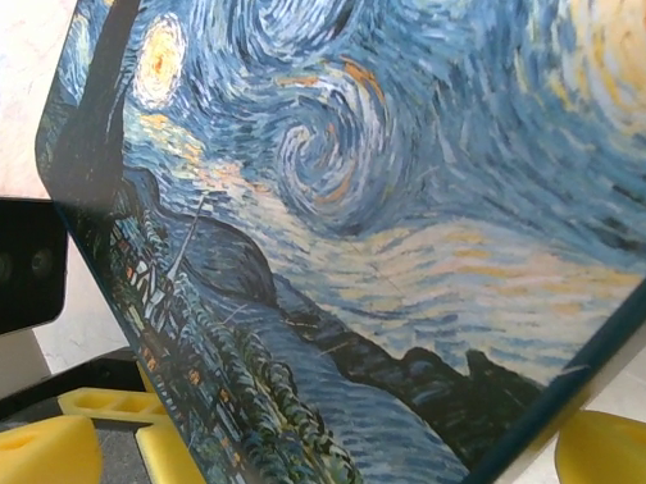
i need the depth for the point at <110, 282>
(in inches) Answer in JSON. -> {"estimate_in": 5.1}
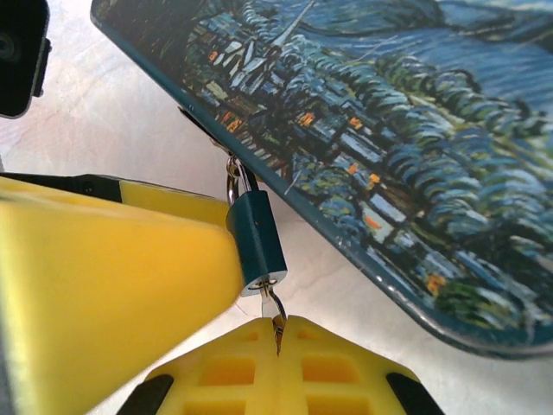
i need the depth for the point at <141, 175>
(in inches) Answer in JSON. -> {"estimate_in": 9.9}
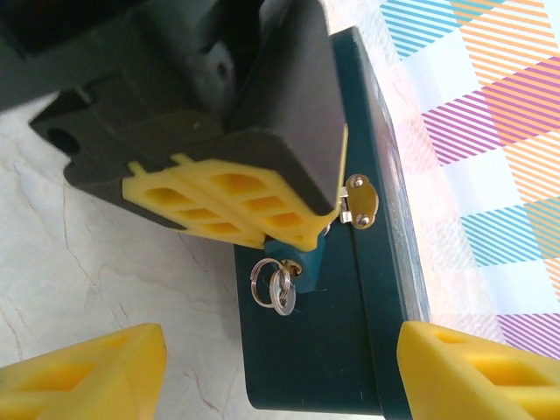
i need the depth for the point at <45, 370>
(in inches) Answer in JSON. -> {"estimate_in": 2.7}
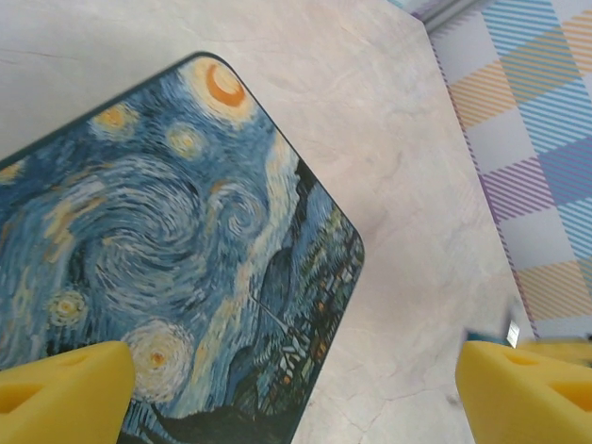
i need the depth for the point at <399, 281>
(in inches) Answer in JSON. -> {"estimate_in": 13.9}
